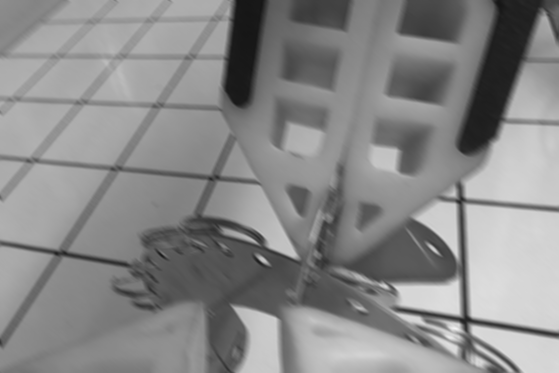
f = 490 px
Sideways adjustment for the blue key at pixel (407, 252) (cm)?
right 4.2 centimetres
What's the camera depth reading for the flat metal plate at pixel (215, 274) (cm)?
10.8 centimetres
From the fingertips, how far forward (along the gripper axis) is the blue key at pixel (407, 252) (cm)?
3.2 centimetres
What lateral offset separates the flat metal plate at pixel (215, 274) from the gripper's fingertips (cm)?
left 0.6 centimetres
